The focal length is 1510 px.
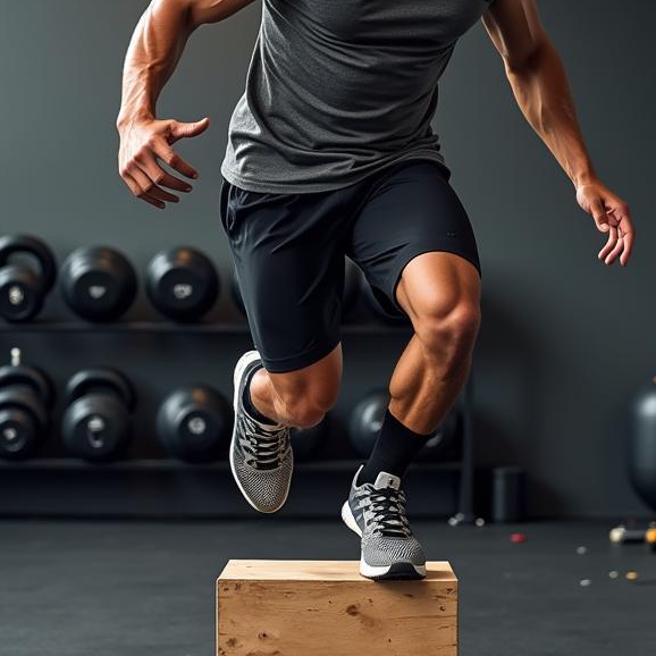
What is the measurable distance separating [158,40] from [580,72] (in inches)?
169

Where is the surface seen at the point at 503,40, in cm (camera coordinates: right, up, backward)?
(32, 52, -272)

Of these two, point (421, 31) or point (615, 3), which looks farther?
point (615, 3)

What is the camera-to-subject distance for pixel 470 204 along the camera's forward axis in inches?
254

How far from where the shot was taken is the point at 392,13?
2.48 metres

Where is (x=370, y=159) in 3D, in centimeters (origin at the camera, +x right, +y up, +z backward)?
(7, 29, -257)

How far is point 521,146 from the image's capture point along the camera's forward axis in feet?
21.2

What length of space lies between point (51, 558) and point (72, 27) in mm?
2433

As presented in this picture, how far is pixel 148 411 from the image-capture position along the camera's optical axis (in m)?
6.39

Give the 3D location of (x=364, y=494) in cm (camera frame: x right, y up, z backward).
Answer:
(6, -28, -259)

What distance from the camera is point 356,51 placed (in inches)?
99.3

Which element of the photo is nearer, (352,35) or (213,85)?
(352,35)

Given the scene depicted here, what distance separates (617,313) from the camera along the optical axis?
6454 mm

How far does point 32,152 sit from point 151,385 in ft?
3.69

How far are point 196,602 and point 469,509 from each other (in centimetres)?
202

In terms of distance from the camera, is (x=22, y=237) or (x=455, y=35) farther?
(x=22, y=237)

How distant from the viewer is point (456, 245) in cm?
244

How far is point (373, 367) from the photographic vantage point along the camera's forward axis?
636 centimetres

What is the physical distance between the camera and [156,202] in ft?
7.35

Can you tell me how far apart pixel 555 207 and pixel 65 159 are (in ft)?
6.92

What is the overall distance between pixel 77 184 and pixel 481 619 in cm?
311
